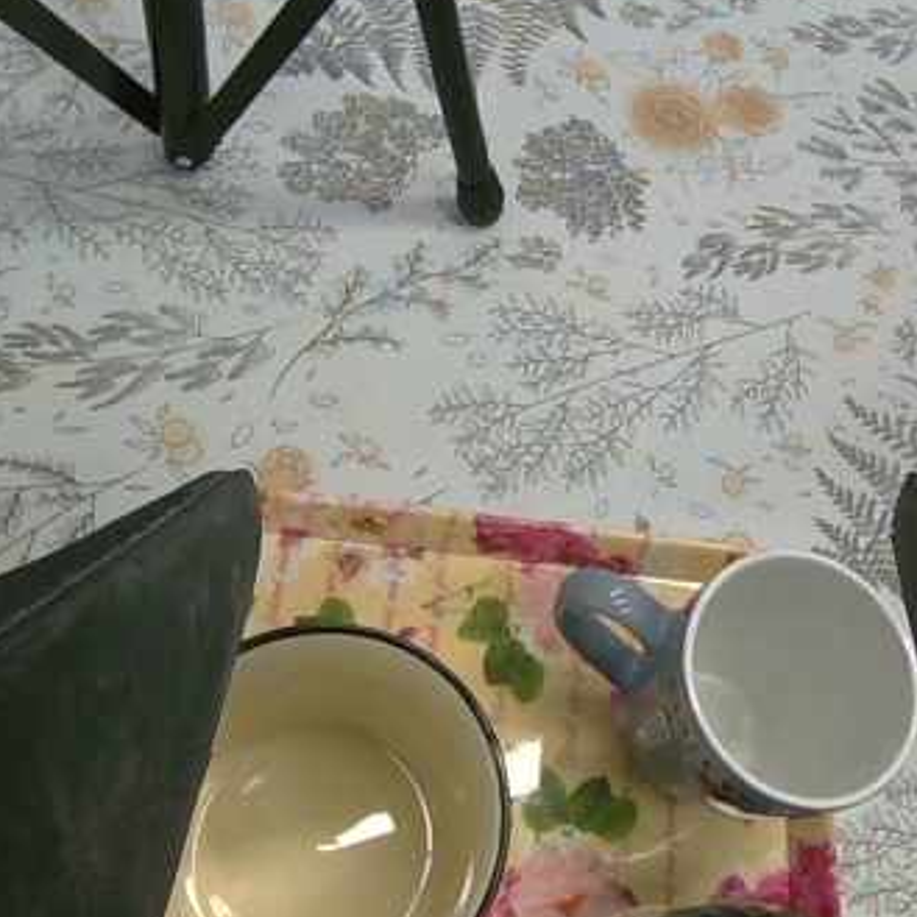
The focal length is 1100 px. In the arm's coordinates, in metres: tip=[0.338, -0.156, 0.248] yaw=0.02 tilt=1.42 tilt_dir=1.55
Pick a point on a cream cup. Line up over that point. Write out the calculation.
Cream cup: at (341, 868)
Where the gripper would land: (391, 782)
Error right in the image ~ -0.011 m
Error up in the image ~ -0.023 m
Image right, in the arm's axes = (cos(yaw), sin(yaw)) = (cos(0.02), sin(0.02)) = (1.000, 0.020)
Image up, in the arm's axes = (-sin(yaw), cos(yaw)) = (-0.020, 1.000)
Move = error right * image right + error up * image up = -0.011 * (1.000, 0.020) + (-0.023) * (-0.020, 1.000) = (-0.011, -0.023) m
Goal = tip + move = (0.338, -0.156) + (-0.011, -0.023) = (0.327, -0.179) m
Length of the move = sqrt((-0.011)**2 + (-0.023)**2) = 0.025 m
Lined up to begin with (within 0.02 m)? 0.025 >= 0.02, so no
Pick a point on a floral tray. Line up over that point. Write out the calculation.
Floral tray: at (606, 854)
Where the gripper would land: (391, 782)
Error right in the image ~ 0.069 m
Error up in the image ~ -0.015 m
Image right, in the arm's axes = (cos(yaw), sin(yaw)) = (cos(0.02), sin(0.02)) = (1.000, 0.020)
Image up, in the arm's axes = (-sin(yaw), cos(yaw)) = (-0.020, 1.000)
Move = error right * image right + error up * image up = 0.069 * (1.000, 0.020) + (-0.015) * (-0.020, 1.000) = (0.069, -0.014) m
Goal = tip + move = (0.338, -0.156) + (0.069, -0.014) = (0.407, -0.170) m
Length of the move = sqrt(0.069**2 + (-0.014)**2) = 0.070 m
Lined up to begin with (within 0.02 m)? 0.070 >= 0.02, so no
